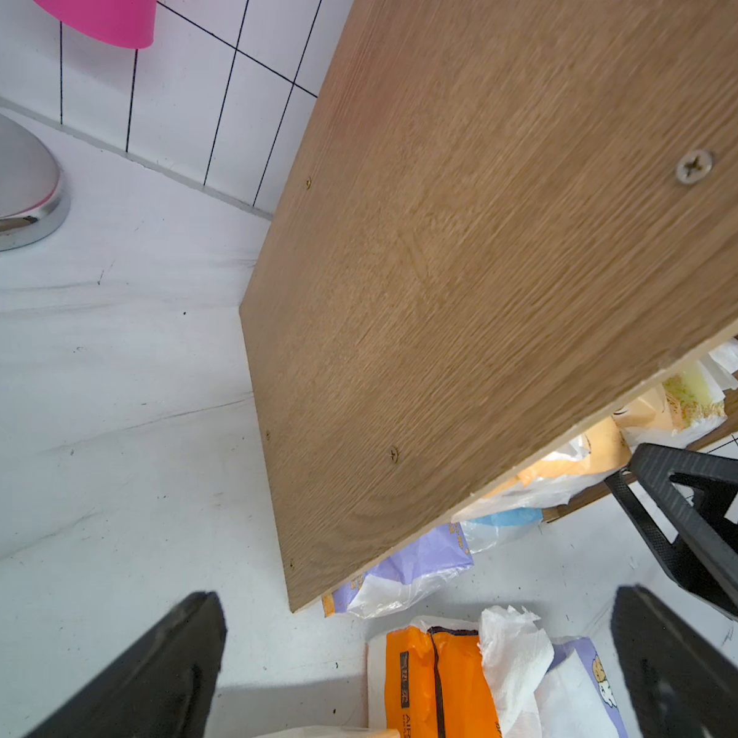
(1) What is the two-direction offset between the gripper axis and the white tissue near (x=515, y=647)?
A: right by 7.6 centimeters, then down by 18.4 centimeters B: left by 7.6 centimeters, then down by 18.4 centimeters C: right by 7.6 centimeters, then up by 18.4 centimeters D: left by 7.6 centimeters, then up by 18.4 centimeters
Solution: A: right by 7.6 centimeters, then down by 18.4 centimeters
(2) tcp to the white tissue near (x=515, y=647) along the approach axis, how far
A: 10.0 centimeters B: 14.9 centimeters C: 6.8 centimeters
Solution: A: 10.0 centimeters
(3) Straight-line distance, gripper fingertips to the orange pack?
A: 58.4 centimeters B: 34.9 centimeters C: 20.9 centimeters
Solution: C: 20.9 centimeters
